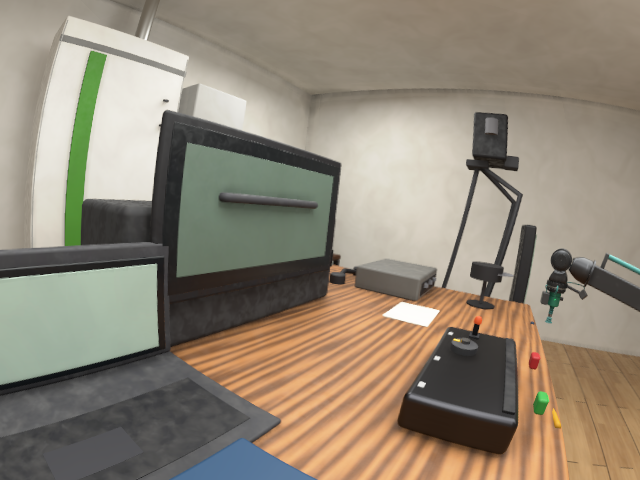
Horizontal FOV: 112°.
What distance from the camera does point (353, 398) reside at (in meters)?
0.770

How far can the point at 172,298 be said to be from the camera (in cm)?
84.0

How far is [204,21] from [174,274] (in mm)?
2941

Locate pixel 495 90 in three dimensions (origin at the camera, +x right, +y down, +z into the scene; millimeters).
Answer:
(2213, -1885, 3401)

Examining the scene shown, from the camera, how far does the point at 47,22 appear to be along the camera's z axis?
155.3 cm

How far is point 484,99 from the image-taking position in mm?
3491

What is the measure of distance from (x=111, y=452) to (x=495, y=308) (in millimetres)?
1933

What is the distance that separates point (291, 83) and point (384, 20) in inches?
87.29

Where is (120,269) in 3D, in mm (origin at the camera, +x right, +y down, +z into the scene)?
(-479, 71, 681)

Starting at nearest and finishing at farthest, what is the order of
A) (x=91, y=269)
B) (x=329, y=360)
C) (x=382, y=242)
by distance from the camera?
(x=91, y=269)
(x=329, y=360)
(x=382, y=242)

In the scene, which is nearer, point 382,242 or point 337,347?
point 337,347

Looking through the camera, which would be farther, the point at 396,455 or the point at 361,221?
the point at 361,221

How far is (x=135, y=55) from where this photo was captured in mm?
1843

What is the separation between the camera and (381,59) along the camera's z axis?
127.33 inches

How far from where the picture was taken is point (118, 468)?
1.249ft

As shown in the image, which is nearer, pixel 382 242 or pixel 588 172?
pixel 588 172

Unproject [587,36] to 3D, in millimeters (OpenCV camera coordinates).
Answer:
(2212, -1683, 1665)

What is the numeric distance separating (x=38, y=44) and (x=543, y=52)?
438.7cm

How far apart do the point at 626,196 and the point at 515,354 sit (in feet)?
11.731

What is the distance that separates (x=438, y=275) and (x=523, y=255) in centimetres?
194.4

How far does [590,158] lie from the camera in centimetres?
283.7

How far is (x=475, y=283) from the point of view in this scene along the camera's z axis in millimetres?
3689

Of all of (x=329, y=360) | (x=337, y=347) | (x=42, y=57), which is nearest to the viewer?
(x=329, y=360)
